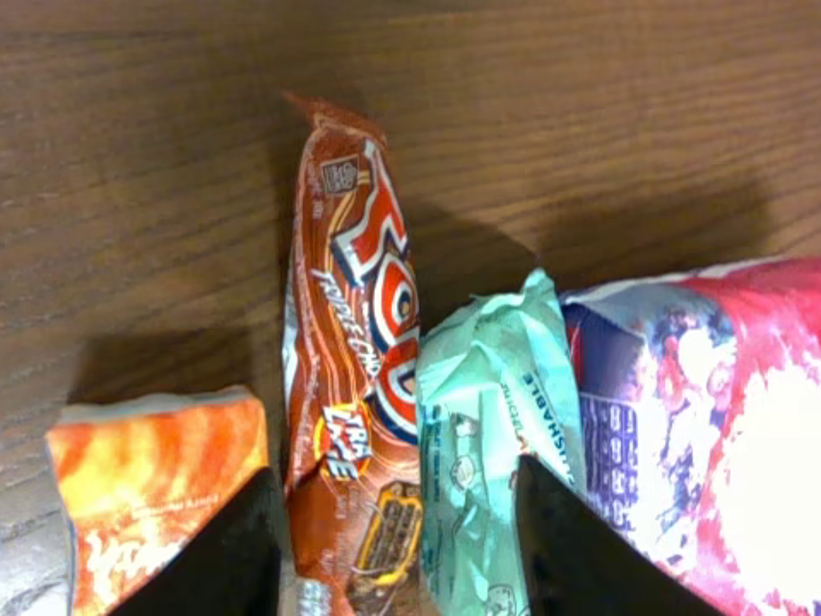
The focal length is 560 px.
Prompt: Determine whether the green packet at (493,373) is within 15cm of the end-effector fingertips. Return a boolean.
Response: true

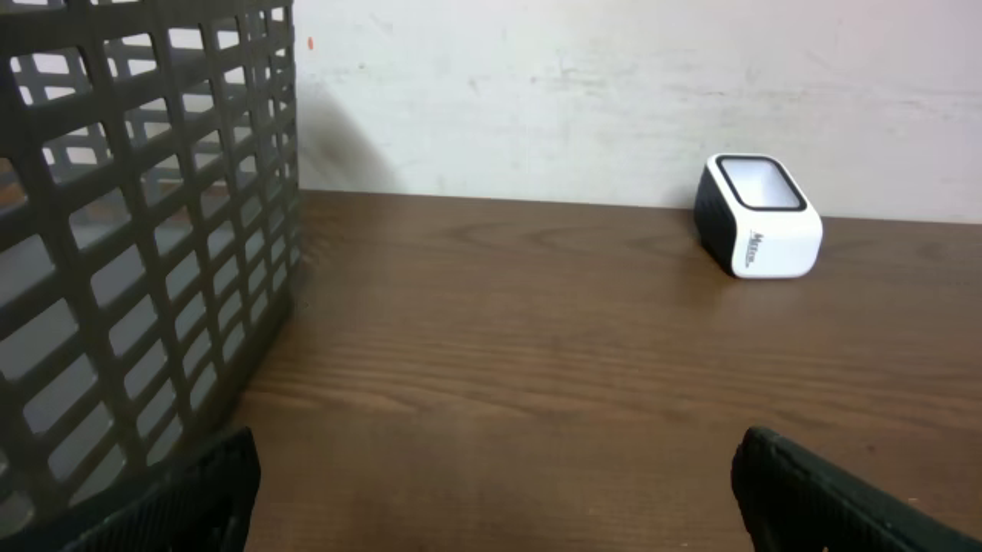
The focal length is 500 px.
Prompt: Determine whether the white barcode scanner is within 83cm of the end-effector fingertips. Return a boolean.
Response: true

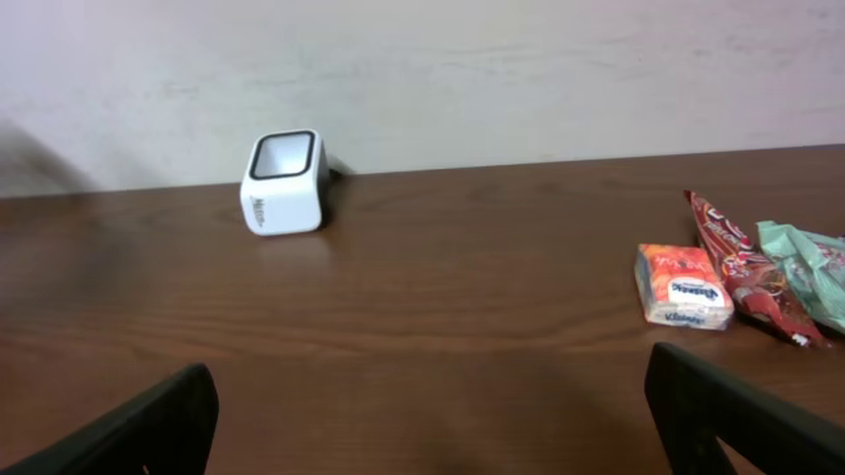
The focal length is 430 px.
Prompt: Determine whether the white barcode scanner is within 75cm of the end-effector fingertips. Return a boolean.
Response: true

